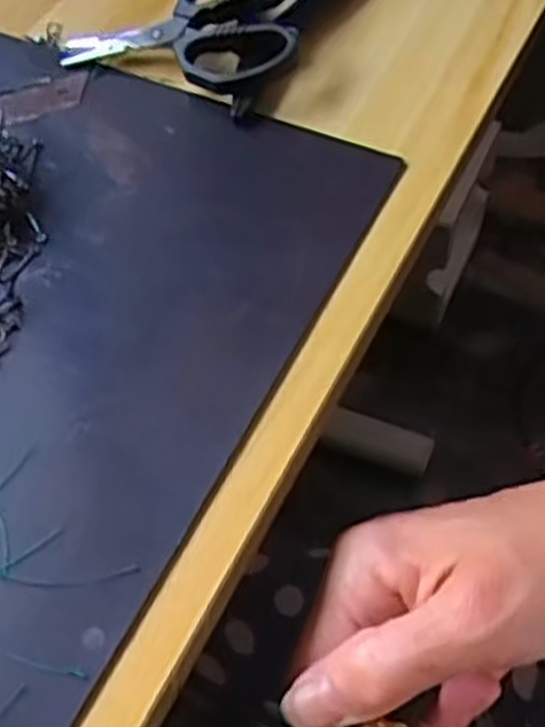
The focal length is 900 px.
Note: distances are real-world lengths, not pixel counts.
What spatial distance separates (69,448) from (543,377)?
1088 millimetres

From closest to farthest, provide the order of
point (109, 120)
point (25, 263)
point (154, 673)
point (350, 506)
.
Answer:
point (154, 673), point (25, 263), point (109, 120), point (350, 506)

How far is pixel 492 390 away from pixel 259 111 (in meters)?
0.977

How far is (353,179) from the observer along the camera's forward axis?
340 mm

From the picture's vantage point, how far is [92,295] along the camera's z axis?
0.309 metres

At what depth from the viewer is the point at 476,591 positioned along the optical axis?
246 mm

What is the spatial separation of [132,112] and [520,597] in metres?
0.240

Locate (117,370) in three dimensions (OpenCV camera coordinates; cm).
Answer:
(-5.0, 0.2, 29.2)

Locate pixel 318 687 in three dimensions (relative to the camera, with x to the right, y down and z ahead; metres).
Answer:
(0.013, 0.091, 0.254)

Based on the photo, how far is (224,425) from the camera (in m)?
0.281

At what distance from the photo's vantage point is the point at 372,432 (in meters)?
1.161

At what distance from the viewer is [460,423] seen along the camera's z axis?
121.0 cm

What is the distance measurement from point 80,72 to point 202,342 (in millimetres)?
150

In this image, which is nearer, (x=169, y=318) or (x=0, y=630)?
(x=0, y=630)

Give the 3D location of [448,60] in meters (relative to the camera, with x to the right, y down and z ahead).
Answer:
(0.074, -0.128, 0.376)

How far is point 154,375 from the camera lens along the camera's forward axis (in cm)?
29.0

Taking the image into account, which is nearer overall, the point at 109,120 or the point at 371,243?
the point at 371,243

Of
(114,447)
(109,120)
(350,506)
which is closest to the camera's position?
(114,447)

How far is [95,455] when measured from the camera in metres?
0.275

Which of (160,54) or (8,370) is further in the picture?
(160,54)

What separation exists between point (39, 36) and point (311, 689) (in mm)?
294

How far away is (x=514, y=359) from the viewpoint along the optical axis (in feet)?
4.234

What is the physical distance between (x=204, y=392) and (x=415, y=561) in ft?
0.274
